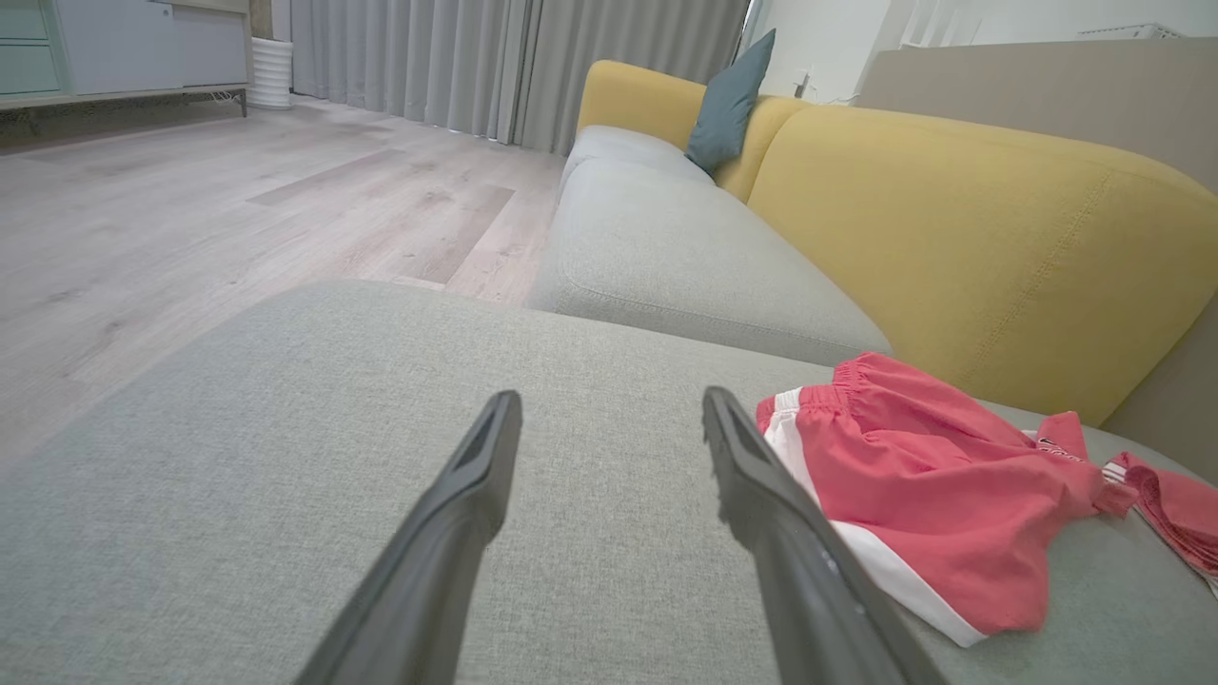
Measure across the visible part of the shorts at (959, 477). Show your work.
True size: about 18.7 cm
Edges: (864, 354), (1048, 591)
Size in the image = sqrt((1048 - 864)^2 + (591 - 354)^2) = 300 px
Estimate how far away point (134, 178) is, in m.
1.393
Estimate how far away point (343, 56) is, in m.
3.141
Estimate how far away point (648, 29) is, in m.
3.140
